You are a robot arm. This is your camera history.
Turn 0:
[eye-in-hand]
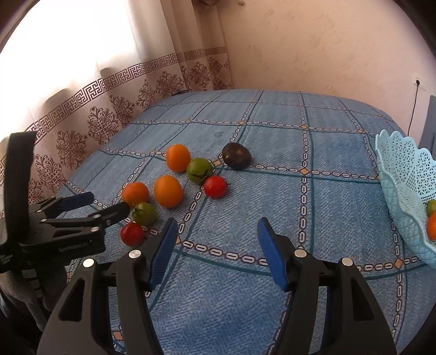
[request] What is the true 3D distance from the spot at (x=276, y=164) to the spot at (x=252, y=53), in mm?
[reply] 1073 mm.
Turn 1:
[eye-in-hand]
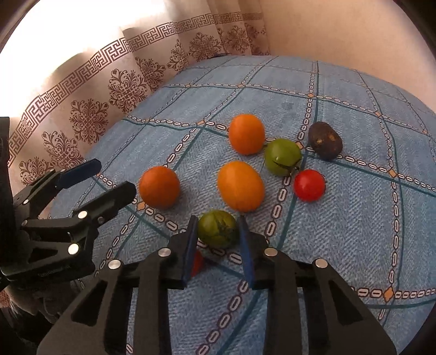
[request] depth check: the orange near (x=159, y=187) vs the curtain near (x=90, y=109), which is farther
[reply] The curtain.
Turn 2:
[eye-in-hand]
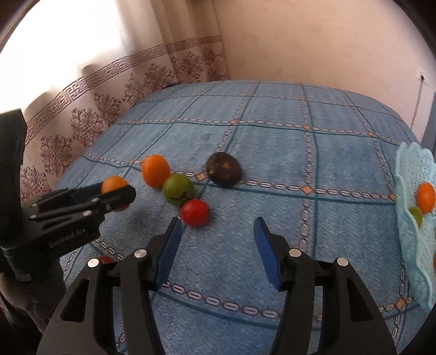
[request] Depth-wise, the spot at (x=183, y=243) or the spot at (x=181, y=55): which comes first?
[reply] The spot at (x=183, y=243).
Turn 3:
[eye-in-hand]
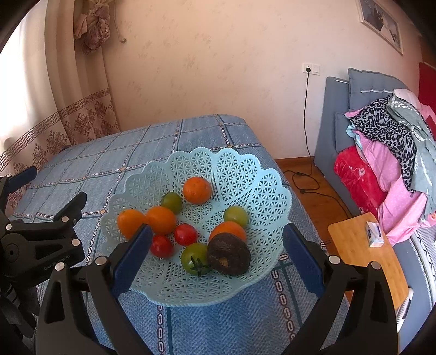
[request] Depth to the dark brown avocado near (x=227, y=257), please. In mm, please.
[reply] 126 mm.
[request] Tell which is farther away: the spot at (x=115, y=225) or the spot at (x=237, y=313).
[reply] The spot at (x=115, y=225).
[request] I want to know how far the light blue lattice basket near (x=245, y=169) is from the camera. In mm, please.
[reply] 231 mm.
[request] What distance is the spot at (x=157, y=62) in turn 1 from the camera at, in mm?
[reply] 408 mm.
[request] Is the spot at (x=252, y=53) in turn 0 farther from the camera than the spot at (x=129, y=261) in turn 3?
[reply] Yes.
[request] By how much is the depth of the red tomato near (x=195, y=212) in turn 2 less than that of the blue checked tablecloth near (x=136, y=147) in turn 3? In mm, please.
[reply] 267 mm.
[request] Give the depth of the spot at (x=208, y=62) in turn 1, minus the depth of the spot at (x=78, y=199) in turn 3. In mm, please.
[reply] 305 mm.
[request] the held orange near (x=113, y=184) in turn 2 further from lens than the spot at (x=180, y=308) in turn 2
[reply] Yes.
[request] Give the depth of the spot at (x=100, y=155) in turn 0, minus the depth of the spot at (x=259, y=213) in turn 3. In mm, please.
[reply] 145 mm.
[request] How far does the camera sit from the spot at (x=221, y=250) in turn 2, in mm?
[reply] 141 mm.
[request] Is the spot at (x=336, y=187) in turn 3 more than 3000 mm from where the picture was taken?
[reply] No.
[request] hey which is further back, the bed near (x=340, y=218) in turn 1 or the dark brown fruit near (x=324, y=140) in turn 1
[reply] The dark brown fruit.
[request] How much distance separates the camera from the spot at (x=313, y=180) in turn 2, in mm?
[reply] 169 mm.
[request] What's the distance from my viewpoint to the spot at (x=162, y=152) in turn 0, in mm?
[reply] 285 mm.
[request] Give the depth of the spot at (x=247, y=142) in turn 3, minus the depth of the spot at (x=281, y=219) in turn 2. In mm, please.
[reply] 228 mm.
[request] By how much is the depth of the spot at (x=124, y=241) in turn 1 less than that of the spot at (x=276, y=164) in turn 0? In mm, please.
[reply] 82 mm.
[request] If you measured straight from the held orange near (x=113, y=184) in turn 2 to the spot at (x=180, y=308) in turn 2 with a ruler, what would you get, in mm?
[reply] 138 mm.
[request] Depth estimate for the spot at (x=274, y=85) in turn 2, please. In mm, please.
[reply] 391 mm.
